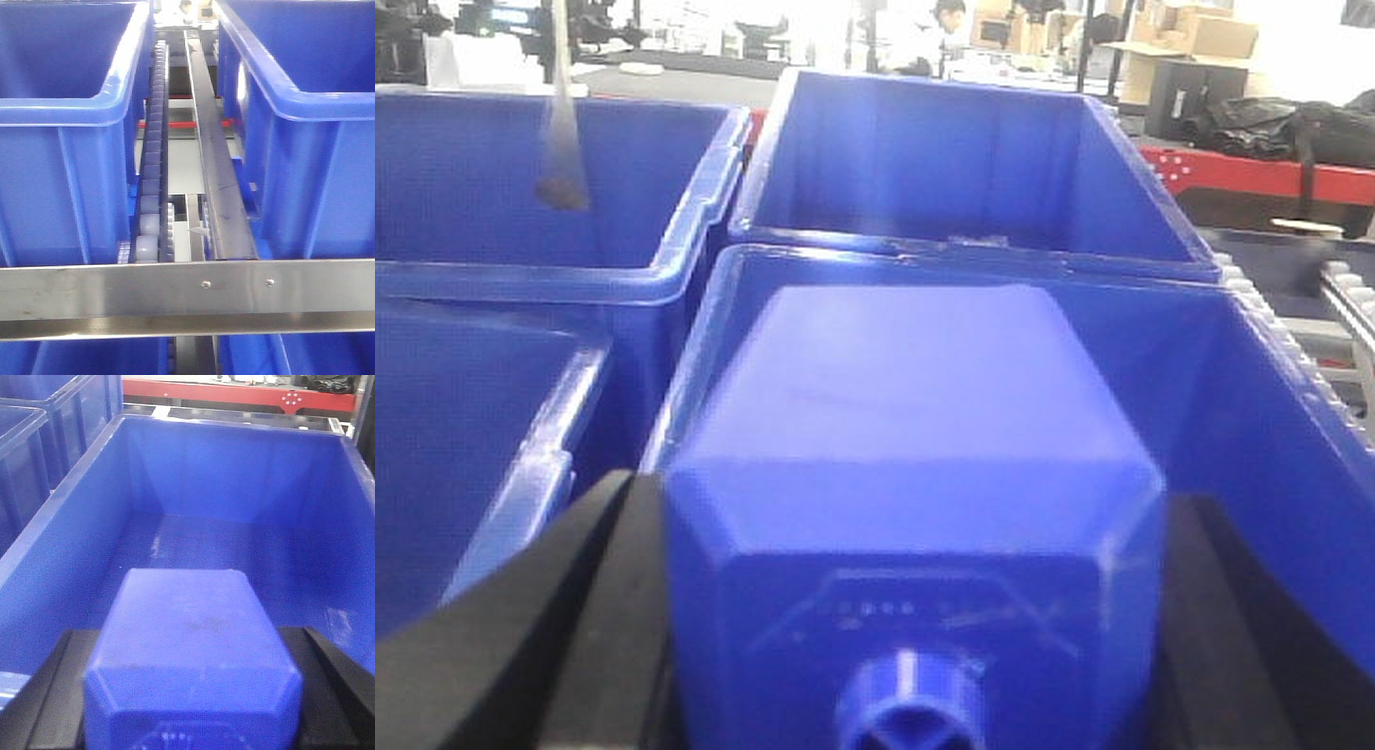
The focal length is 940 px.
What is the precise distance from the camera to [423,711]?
68 millimetres

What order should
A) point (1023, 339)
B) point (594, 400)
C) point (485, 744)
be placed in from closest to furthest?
point (485, 744)
point (1023, 339)
point (594, 400)

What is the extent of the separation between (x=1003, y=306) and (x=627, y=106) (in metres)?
0.71

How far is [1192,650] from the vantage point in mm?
83

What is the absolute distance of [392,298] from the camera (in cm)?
48.1

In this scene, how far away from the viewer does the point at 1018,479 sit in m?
0.08

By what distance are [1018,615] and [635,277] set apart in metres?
0.45

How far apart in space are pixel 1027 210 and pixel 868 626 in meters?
1.01

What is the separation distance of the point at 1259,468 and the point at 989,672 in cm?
49.8

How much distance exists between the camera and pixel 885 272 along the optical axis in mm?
602

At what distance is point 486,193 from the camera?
77.7 centimetres

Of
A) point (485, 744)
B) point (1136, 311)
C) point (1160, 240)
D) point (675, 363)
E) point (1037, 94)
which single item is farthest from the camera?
point (1037, 94)

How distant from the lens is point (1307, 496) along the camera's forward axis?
1.567ft

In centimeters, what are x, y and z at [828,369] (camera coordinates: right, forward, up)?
(-0.5, 9.9, 0.1)

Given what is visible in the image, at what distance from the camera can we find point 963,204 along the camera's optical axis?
41.25 inches

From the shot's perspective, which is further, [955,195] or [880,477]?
[955,195]

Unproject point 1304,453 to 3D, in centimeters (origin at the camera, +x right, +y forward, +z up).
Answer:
(22.2, 48.8, -4.1)

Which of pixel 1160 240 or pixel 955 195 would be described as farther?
pixel 955 195

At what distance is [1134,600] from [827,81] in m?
0.98

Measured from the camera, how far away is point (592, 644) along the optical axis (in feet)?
0.29

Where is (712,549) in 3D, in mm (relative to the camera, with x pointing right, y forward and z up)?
(-13, 74, -14)

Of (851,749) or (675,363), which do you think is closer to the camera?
(851,749)
